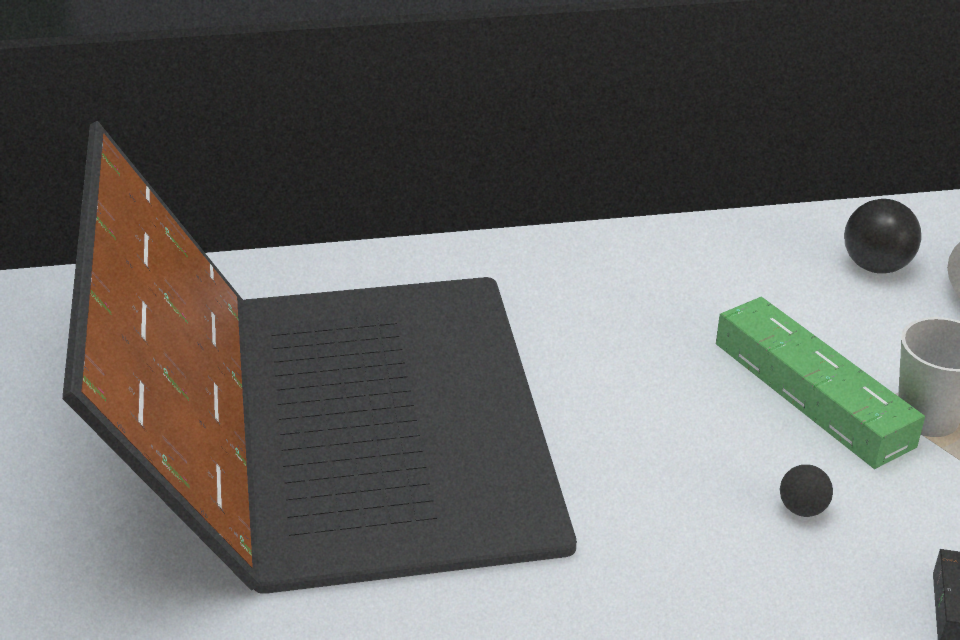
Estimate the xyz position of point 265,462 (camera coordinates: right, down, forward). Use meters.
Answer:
(-0.169, 0.112, 1.117)

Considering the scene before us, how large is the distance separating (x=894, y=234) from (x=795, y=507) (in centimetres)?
35.1

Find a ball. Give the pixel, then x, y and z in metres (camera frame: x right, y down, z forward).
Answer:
(806,490), at (0.245, 0.128, 1.065)

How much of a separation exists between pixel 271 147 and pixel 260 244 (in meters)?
0.13

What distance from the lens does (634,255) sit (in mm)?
1374

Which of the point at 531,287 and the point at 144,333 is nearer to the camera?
the point at 144,333

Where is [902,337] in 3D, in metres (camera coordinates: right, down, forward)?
(0.340, 0.014, 1.143)

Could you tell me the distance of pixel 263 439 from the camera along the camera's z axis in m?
1.14

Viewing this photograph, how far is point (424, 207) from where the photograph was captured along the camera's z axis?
1635 mm

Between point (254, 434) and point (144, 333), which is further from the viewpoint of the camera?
point (254, 434)

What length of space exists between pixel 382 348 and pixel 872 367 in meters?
0.43

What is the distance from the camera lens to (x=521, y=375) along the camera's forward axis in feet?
3.96

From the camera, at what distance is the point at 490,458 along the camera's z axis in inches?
44.21

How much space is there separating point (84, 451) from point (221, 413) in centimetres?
12.8

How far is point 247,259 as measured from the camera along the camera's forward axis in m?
1.36

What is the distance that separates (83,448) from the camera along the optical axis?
1.15m

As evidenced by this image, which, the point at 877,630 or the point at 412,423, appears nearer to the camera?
the point at 877,630

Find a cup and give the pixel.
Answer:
(930, 380)

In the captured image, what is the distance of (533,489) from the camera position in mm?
1095
